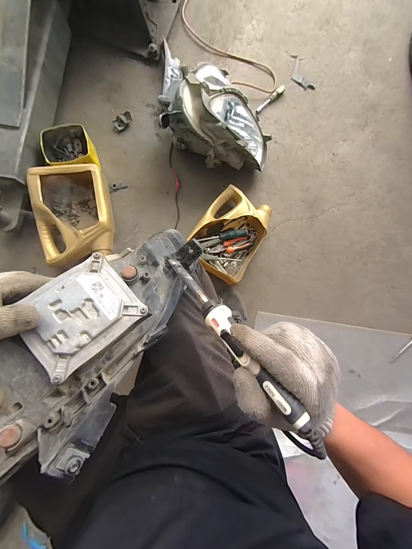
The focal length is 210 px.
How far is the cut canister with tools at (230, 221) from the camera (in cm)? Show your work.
Endpoints: (249, 200), (207, 272)
Physical size ≈ 28.0 cm
Size in pixels = sqrt((249 - 207)^2 + (272 - 200)^2) = 83 px
Distance = focal length * physical size / size in pixels = 210 * 28.0 / 83 = 70.8 cm
